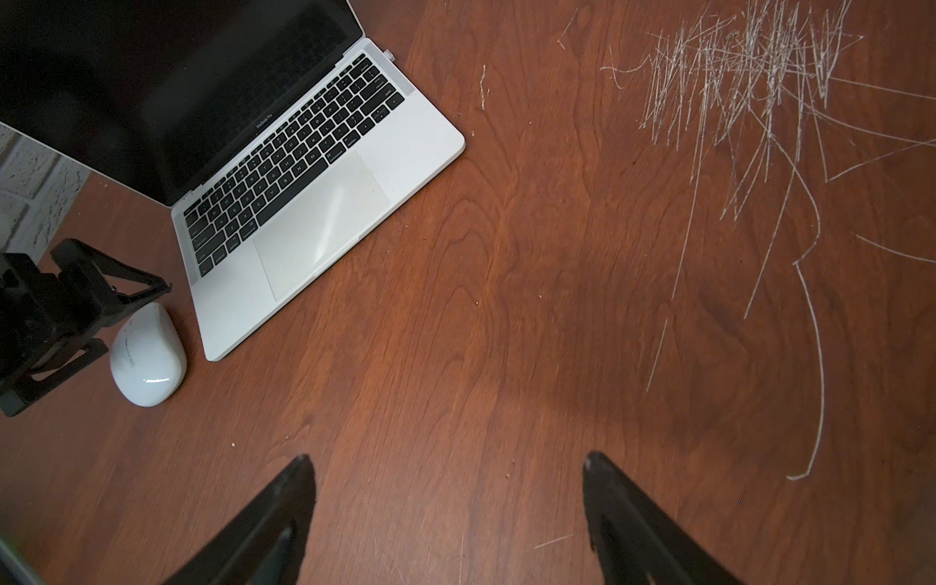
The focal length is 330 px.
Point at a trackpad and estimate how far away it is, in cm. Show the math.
Location: (339, 205)
Opposite edges: (265, 273), (373, 178)
Span in the image = sqrt((373 - 265)^2 + (273 - 178)^2) = 144 px
Physical span: about 13.8 cm
Distance from the camera = focal length * physical span / span in the image = 330 * 13.8 / 144 = 31.6 cm
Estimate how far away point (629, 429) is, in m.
0.201
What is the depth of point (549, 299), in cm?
24.0
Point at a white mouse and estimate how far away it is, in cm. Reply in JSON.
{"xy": [147, 354], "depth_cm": 31.1}
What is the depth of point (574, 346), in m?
0.225
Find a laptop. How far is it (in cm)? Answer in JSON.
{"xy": [245, 110], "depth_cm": 37.1}
